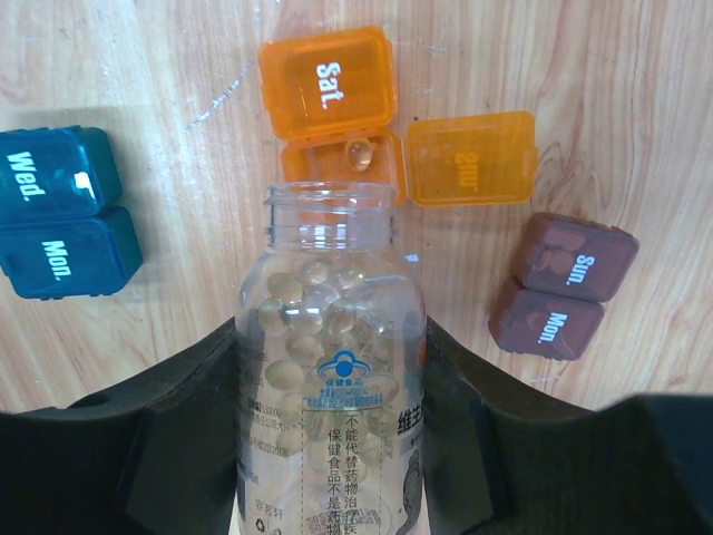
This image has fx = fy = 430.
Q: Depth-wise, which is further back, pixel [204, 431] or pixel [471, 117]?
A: pixel [471, 117]
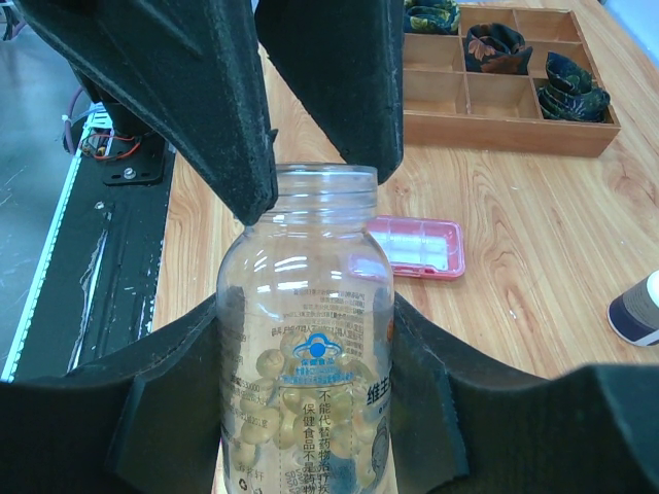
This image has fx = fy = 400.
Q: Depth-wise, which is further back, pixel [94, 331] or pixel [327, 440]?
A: pixel [94, 331]
